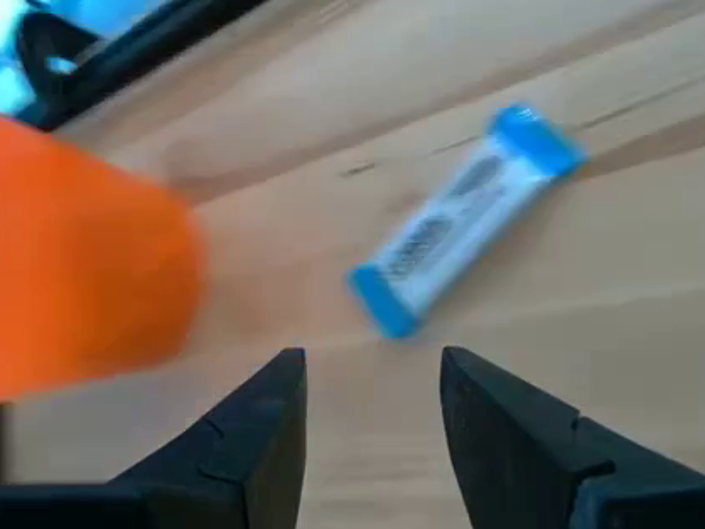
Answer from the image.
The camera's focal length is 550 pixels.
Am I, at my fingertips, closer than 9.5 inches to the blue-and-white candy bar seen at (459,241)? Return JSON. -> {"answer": true}
